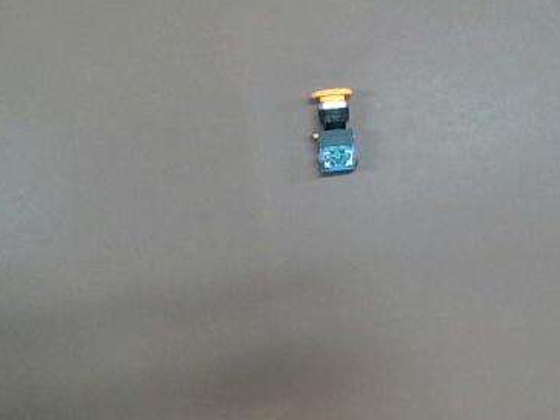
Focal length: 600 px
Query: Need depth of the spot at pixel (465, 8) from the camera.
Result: It's roughly 56.7 cm from the lens.
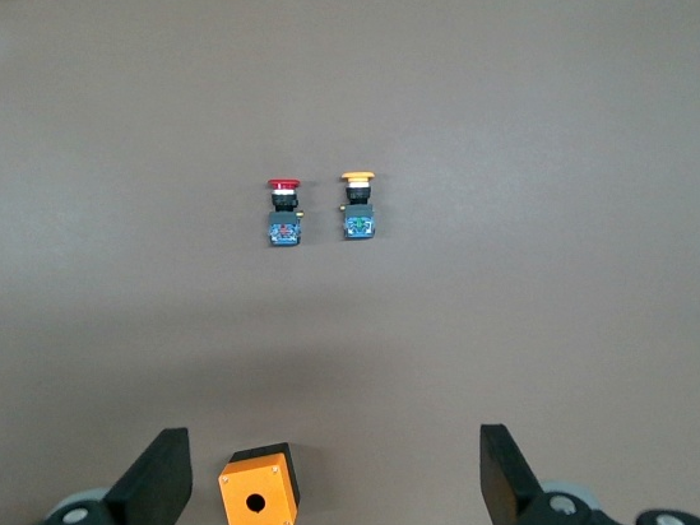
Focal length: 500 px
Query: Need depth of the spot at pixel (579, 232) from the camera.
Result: It's roughly 58.7 cm from the lens.
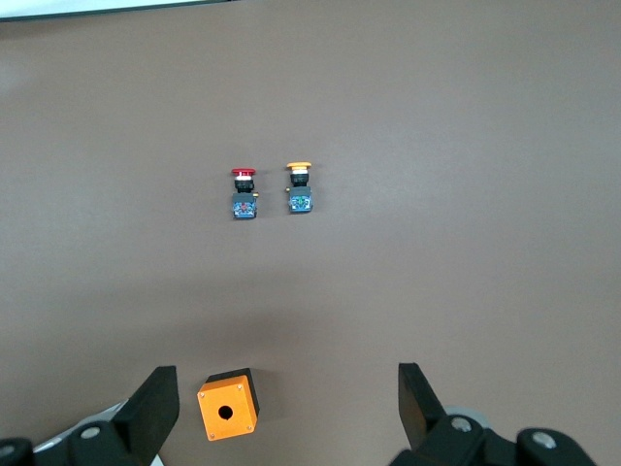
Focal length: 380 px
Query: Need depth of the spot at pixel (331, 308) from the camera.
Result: It's roughly 61.3 cm from the lens.
